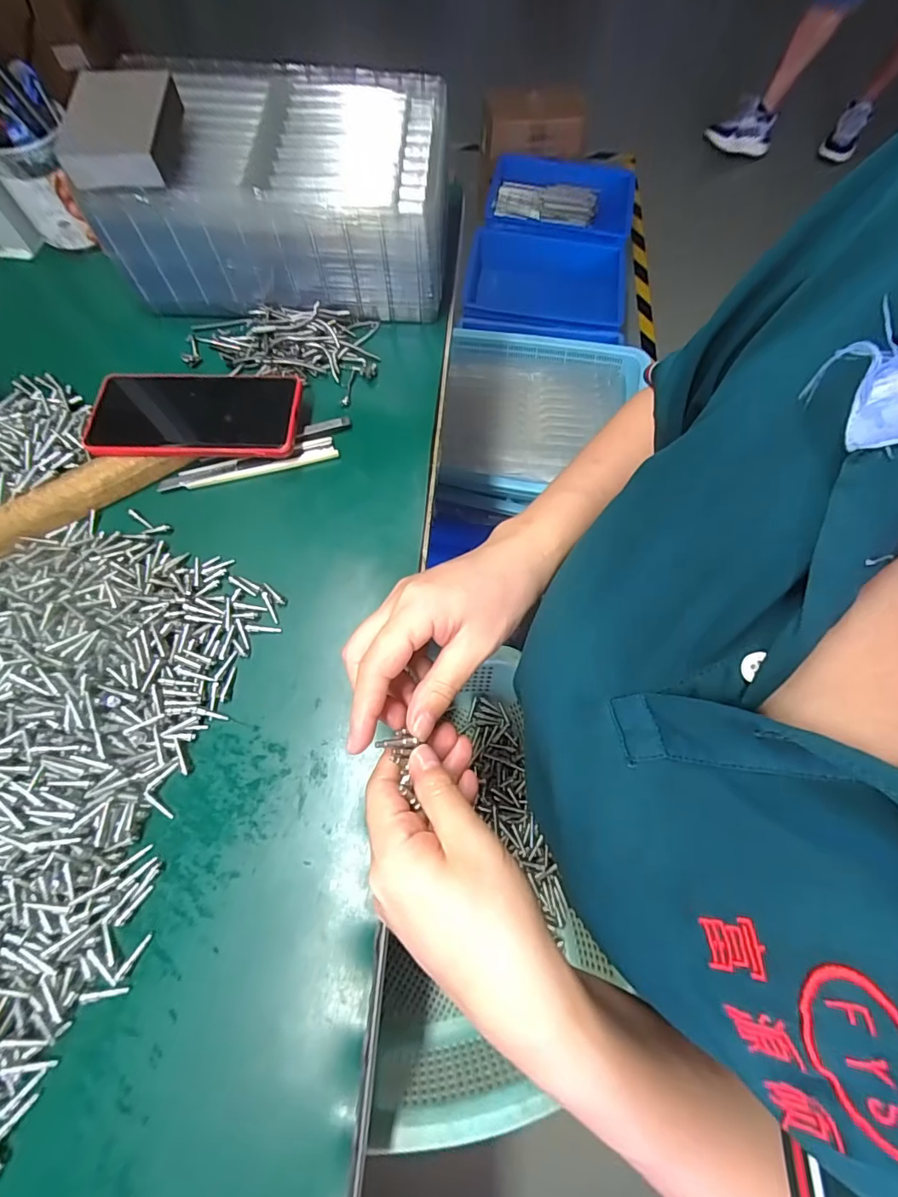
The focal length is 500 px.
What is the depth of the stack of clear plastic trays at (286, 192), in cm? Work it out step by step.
Edge pixels: (78, 199), (447, 199)
Physical span ≈ 33.1 cm
Span in pixels = 447 − 78 = 369 px
Depth = focal length × physical span ÷ span in pixels = 500 × 33.1 ÷ 369 = 44.9 cm
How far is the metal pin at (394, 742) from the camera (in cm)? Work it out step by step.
Edge pixels: (375, 742), (418, 742)
Physical span ≈ 2.2 cm
Span in pixels = 418 − 375 = 43 px
Depth = focal length × physical span ÷ span in pixels = 500 × 2.2 ÷ 43 = 25.6 cm
